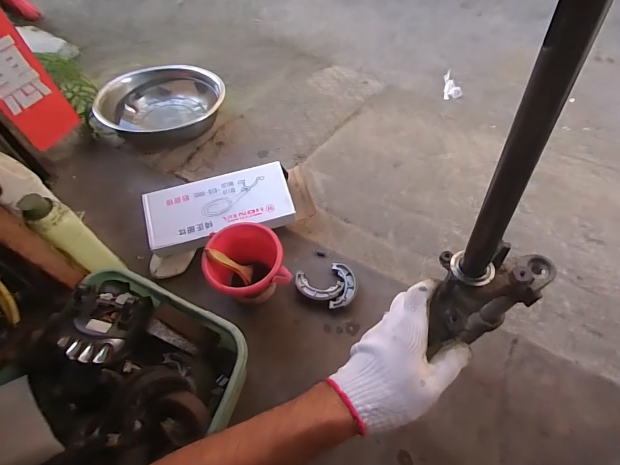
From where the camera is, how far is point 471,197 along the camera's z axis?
39.25 inches

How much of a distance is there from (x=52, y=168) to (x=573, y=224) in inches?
54.97

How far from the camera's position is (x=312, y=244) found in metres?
0.885

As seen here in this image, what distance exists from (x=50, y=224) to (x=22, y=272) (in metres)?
0.178

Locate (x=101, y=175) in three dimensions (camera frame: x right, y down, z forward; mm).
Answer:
(-529, -145, 957)

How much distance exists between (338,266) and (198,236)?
31.4 centimetres

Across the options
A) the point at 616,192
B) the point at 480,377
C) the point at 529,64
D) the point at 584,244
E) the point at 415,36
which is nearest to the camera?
the point at 480,377

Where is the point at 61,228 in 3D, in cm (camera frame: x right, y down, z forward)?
(-42.6, -0.7, 64.8)

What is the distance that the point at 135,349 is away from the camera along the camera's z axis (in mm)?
619

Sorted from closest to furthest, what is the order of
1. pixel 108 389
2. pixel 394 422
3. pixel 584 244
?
pixel 394 422 < pixel 108 389 < pixel 584 244

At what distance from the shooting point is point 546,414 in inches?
26.12

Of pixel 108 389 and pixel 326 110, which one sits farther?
pixel 326 110

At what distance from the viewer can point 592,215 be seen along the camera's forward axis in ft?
3.245

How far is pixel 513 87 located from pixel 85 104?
1549 millimetres

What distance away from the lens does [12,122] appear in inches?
34.89

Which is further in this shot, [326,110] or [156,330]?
[326,110]

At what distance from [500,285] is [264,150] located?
83.2 centimetres

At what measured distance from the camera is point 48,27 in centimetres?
174.6

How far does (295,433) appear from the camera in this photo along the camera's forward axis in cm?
29.7

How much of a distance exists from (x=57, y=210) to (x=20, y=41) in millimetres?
493

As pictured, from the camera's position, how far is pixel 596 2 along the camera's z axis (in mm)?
186

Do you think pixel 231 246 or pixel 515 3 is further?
pixel 515 3

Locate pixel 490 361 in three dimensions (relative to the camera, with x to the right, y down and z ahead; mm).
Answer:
(356, 255, 714)
